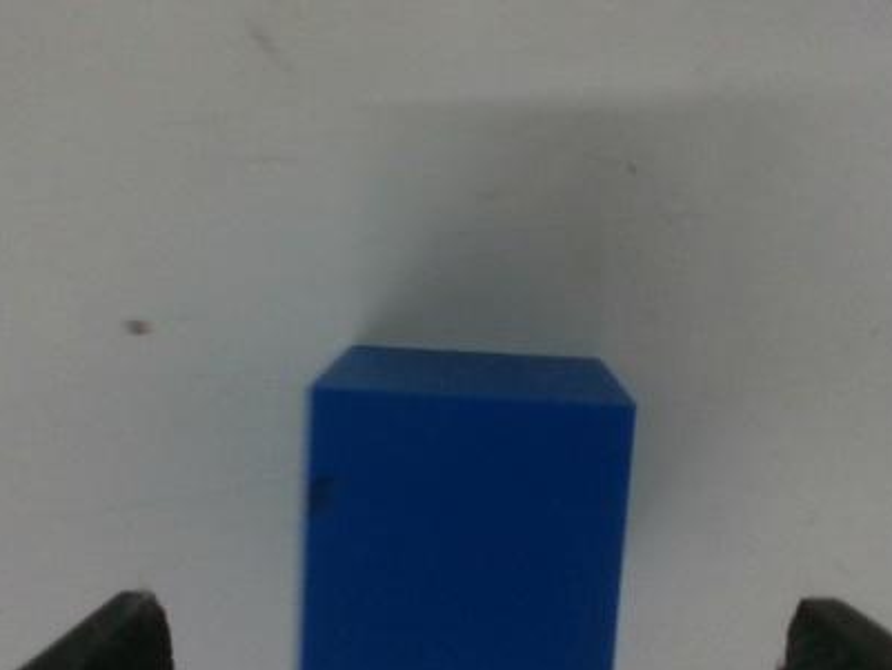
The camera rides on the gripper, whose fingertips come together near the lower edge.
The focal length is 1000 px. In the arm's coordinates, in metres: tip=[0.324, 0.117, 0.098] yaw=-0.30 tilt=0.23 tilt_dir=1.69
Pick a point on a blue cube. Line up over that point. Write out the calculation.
Blue cube: pixel (468, 524)
Going straight down, the gripper lands at: (488, 574)
Gap right in the picture ≈ -0.003 m
Gap up in the picture ≈ 0.007 m
Picture right, in the arm's axes = (cos(yaw), sin(yaw)) = (cos(-0.30), sin(-0.30)) = (0.955, -0.296)
Picture up, in the arm's axes = (-sin(yaw), cos(yaw)) = (0.296, 0.955)
Move = gap right × picture right + gap up × picture up = -0.003 × (0.955, -0.296) + 0.007 × (0.296, 0.955) = (-0.001, 0.008) m
Target = tip + move = (0.324, 0.117) + (-0.001, 0.008) = (0.323, 0.125) m
Distance to move = √((-0.001)² + 0.008²) = 0.008 m
Lined up to begin with (within 0.02 m)? 0.008 < 0.02, so yes
